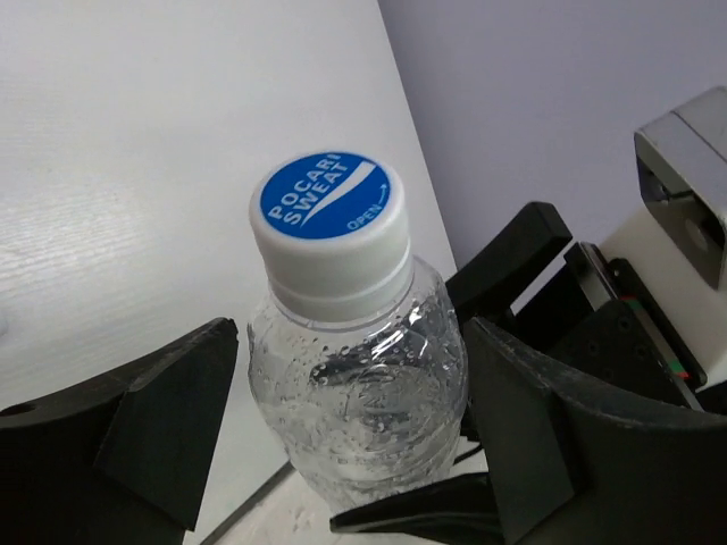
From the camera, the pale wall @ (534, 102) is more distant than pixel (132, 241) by 344 mm.
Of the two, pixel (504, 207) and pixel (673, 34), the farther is pixel (504, 207).
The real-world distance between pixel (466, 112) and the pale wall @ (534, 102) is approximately 104 mm.
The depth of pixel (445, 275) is 704 mm.
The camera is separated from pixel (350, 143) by 547 mm.
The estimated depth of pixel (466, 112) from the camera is 703 mm.
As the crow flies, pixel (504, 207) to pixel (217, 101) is 482 mm.
